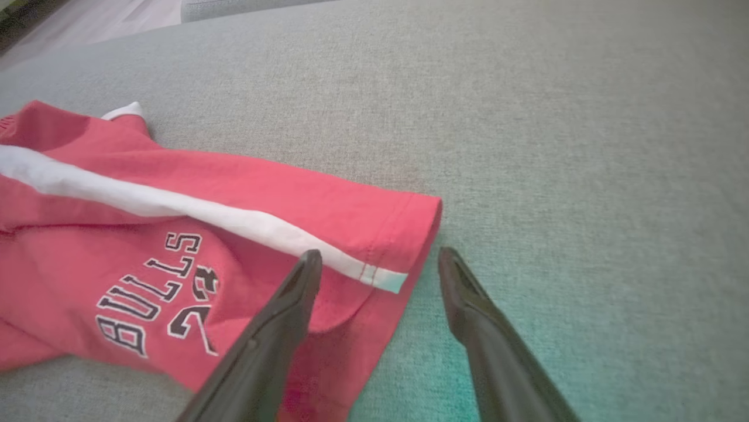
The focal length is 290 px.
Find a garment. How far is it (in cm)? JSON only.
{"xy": [233, 193], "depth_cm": 14.2}
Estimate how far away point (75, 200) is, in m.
0.139
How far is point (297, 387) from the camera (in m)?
0.114
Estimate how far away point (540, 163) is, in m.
0.151
